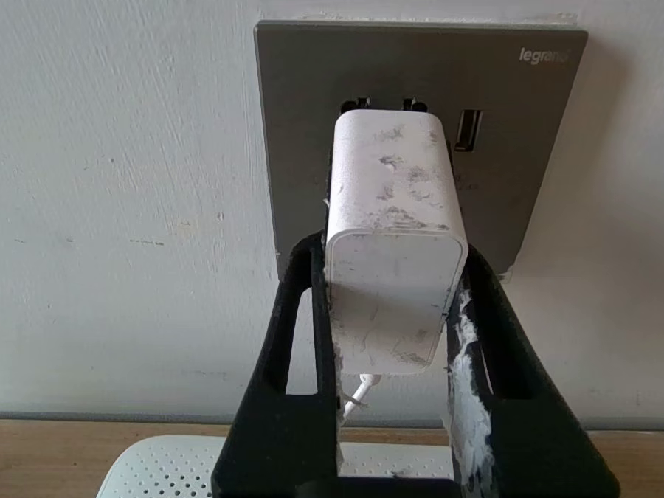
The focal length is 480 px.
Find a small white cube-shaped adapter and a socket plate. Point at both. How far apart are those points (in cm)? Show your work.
Small white cube-shaped adapter: pixel (396, 238), depth ≈ 10.4 cm
Socket plate: pixel (462, 67), depth ≈ 14.1 cm
Difference in the image plane ≈ 5.8 cm
Depth difference = 14.1 − 10.4 = 3.7 cm
Total distance = √(difference in the image plane² + depth difference²) = √(5.8² + 3.7²) = 6.9 cm
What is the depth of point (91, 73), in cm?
15.5
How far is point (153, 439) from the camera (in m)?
0.214
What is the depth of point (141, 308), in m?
0.218
